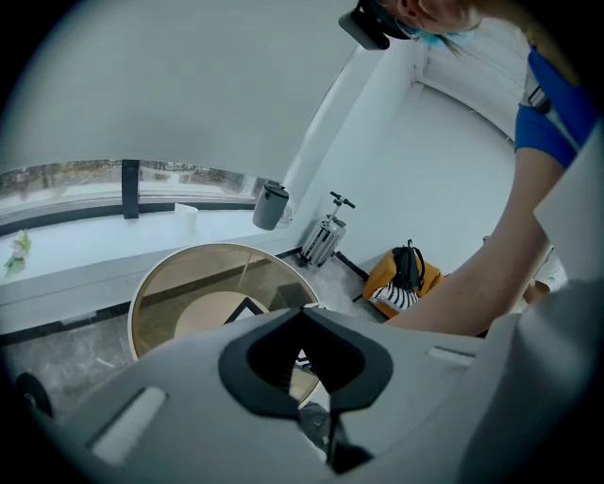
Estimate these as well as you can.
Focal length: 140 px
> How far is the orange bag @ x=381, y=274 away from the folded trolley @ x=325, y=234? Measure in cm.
Approximately 65.6 cm
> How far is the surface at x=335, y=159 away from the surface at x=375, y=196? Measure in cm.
Approximately 97.6 cm
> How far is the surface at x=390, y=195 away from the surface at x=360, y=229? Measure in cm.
Approximately 59.6 cm
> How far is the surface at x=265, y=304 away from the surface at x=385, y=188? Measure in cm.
Approximately 183.8 cm
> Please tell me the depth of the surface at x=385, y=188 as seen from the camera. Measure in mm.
Approximately 1615 mm
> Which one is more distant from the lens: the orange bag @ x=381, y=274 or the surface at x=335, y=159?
The orange bag @ x=381, y=274
